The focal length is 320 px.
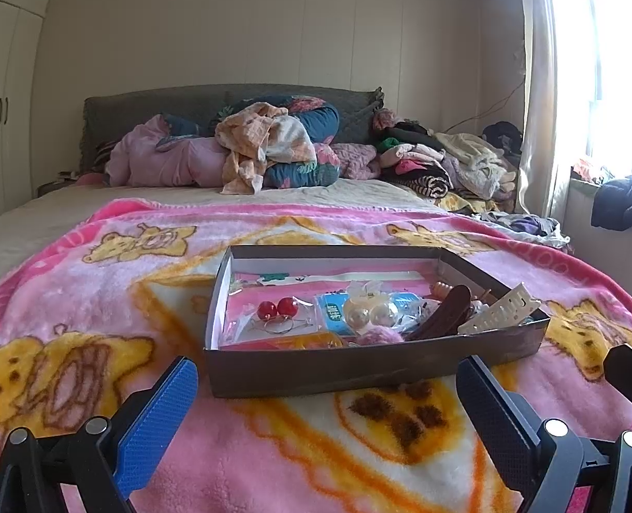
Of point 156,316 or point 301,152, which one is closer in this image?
point 156,316

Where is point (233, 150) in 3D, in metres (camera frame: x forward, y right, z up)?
(1.214, -0.334, 0.428)

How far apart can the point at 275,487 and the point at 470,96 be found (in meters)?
2.95

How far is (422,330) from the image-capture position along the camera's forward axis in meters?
0.27

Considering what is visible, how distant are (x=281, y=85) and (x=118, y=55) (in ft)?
4.46

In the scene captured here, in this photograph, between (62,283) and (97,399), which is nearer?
(97,399)

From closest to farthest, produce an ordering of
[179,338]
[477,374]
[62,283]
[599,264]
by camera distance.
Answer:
[477,374]
[179,338]
[62,283]
[599,264]

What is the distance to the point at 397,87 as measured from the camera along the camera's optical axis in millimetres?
2205

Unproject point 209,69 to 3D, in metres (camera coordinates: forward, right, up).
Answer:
(1.961, -0.786, 1.376)

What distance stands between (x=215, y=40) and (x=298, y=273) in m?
2.32

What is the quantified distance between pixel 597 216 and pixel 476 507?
1.88 metres

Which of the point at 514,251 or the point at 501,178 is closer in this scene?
the point at 514,251

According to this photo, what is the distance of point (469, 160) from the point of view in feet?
5.45

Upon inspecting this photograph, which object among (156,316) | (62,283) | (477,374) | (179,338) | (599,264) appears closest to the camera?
(477,374)

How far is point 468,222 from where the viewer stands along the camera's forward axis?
0.75 m

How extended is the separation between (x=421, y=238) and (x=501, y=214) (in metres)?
1.29

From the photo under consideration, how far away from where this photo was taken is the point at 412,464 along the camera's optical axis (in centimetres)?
15.6

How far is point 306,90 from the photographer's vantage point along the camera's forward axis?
6.715 ft

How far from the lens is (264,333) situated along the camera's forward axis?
9.57 inches

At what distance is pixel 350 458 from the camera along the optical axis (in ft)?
0.53

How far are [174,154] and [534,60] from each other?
6.951ft

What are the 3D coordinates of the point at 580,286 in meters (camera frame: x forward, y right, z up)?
(0.411, 0.456, -0.044)

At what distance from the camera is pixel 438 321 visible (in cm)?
26.6
